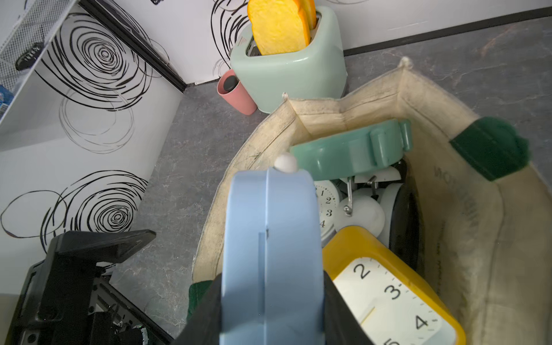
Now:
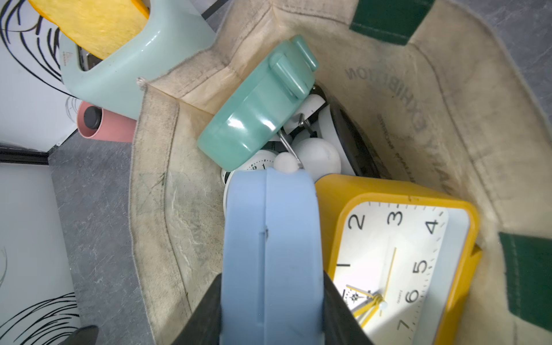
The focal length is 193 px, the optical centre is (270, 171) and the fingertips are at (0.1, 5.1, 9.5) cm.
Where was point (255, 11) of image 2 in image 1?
[382, 92]
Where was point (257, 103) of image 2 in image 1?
[346, 151]
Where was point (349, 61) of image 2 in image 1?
[440, 162]
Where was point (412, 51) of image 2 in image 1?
[495, 189]
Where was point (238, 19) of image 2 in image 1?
[367, 91]
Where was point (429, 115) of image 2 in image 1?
[480, 246]
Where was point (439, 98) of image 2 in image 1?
[493, 239]
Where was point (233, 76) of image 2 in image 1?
[340, 119]
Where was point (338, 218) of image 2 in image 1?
[348, 255]
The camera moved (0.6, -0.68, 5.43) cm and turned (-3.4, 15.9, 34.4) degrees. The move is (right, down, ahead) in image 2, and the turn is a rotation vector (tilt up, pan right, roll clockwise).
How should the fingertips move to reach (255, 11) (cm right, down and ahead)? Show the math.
In image 1: (382, 92)
Lens distortion: small, but non-square pixels can throw off triangulation
Depth ≈ 14.0 cm
Right of the camera ≈ -1.1 cm
Down from the camera ≈ -10.8 cm
From the fingertips = (right, down, depth) - fingertips = (-1.1, -10.8, 14.0) - (0.1, 5.1, 9.5) = (-1.2, -15.9, 4.5) cm
Between the fingers? no
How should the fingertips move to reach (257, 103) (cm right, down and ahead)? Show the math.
In image 1: (346, 151)
Lens distortion: small, but non-square pixels can throw off triangulation
Depth ≈ 13.7 cm
Right of the camera ≈ -0.9 cm
Down from the camera ≈ -4.5 cm
From the fingertips = (right, down, depth) - fingertips = (-0.9, -4.5, 13.7) - (0.1, 5.1, 9.5) = (-1.0, -9.6, 4.2) cm
Between the fingers? no
